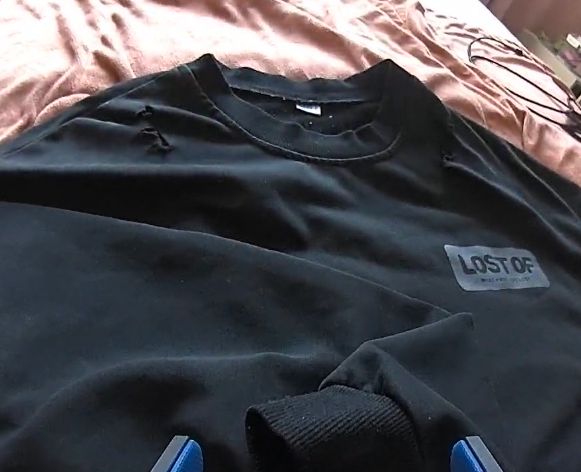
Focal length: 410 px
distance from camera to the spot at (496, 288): 26.6 centimeters
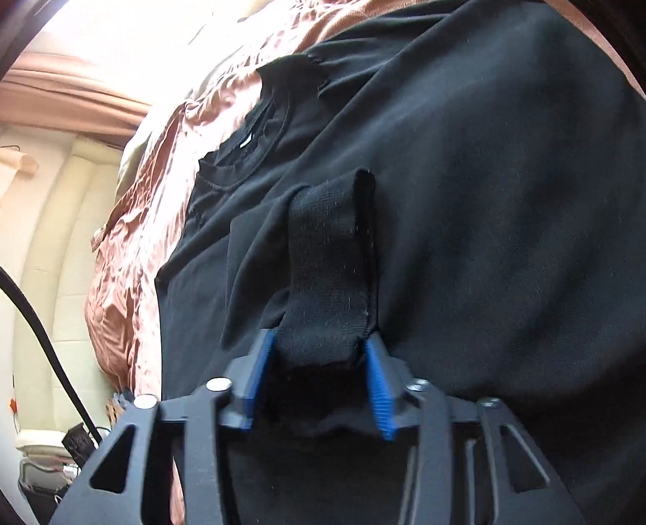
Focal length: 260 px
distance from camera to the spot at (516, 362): 6.5 centimeters
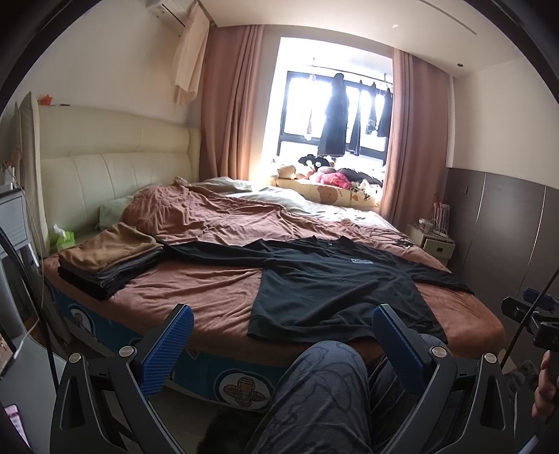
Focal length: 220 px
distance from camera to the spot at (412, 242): 116.5 centimeters
